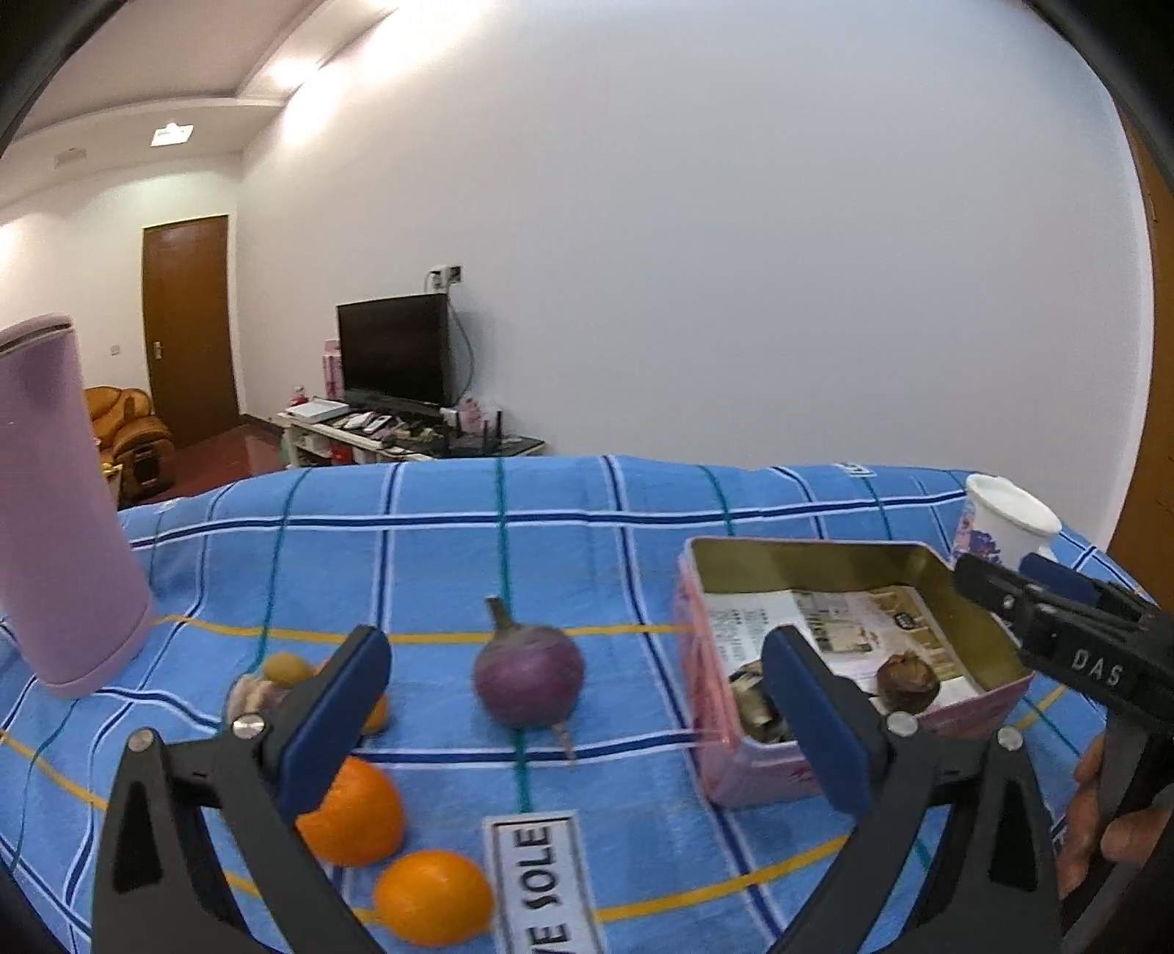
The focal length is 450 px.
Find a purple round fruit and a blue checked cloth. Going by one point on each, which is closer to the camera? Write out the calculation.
Purple round fruit: at (529, 676), depth: about 17.7 cm
Blue checked cloth: at (456, 528), depth: about 28.3 cm
Compare the depths: 17.7 < 28.3
Closer: purple round fruit
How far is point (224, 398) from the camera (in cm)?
314.0
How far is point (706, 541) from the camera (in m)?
0.26
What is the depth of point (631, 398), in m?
1.38
